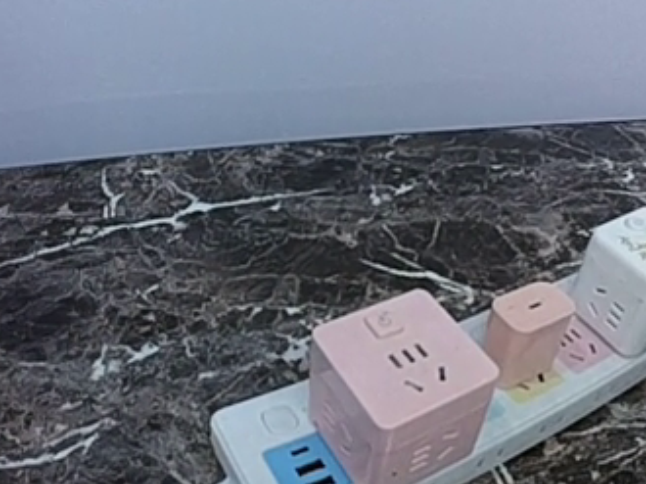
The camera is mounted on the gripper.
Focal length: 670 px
[request] Quick one: depth of the surface at (288,345) in cm? No need to be exact. Leave out the unit.
[reply] 39
[request] How much distance lies between the surface at (327,30) and the surface at (443,93), point to point in cm? No need to be exact. Leave out the unit.
[reply] 14
[request] Give the depth of the surface at (564,132) relative to the camera. Answer in cm. No need to be exact. Leave out the unit.
[reply] 63
[request] Tell me the distance from the viewpoint to the surface at (134,410). Answer in cm. No need to be exact. Leave out the unit.
[reply] 35
[request] What's the distance to the surface at (177,187) from the camera position in cm? No need to be exact. Leave out the unit.
[reply] 52
[request] In this picture, how far from the camera is the surface at (374,126) in cm? No need to be exact. Leave out the unit.
[reply] 63
[request] From the camera, how far is the surface at (327,30) in cm? No need to be exact. Leave out the unit.
[reply] 56
[request] How far does the camera sit from the surface at (443,93) in cm? No need to be exact. Leave out the unit.
[reply] 63
